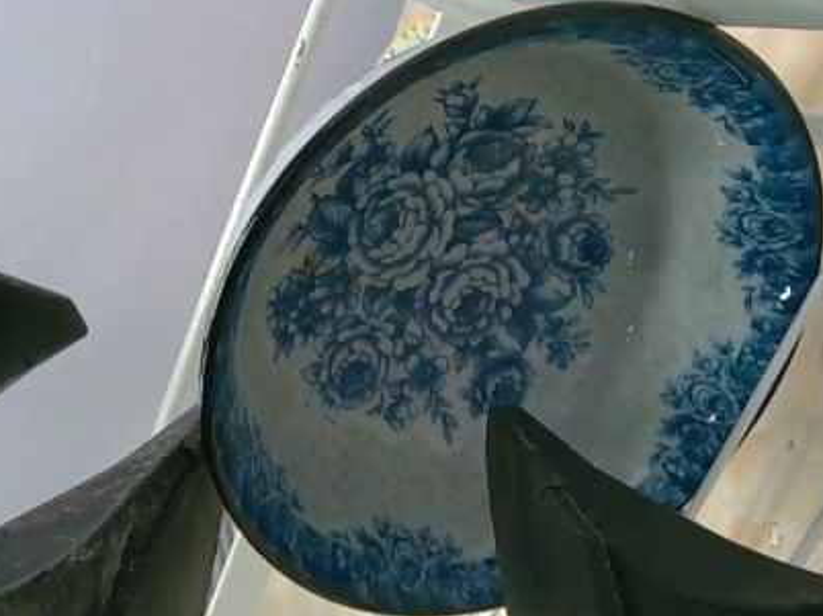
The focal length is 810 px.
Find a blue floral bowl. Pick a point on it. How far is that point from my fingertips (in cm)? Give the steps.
Where the fingertips would meet: at (360, 425), depth ≈ 14.9 cm
Blue floral bowl: at (555, 217), depth ≈ 15.9 cm
Forward = object depth − fingertip depth = 15.9 − 14.9 = 1.0 cm
Right of the fingertips ≈ 3.8 cm
Down from the fingertips ≈ -4.0 cm
Straight-line distance = √(forward² + right² + down²) = √(1.0² + 3.8² + (-4.0)²) = 5.6 cm
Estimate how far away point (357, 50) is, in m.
0.663
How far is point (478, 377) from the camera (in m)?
0.167
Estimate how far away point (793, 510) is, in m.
0.196
